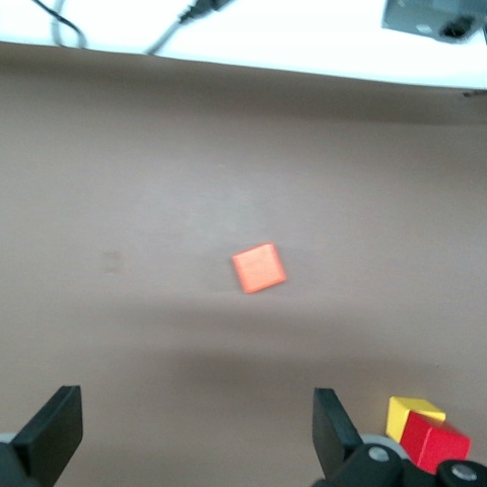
The gripper is lined up with the orange cube @ <259, 269> once it moves 5.3 cm right and 0.8 cm up.
The estimated depth of the red block @ <430, 441> from the camera is 42.0 cm.
The axial distance from the jaws to the yellow cube @ <401, 406> is 31.5 cm.
The TCP must translate sideways to align with the yellow cube @ <401, 406>, by 23.4 cm right.
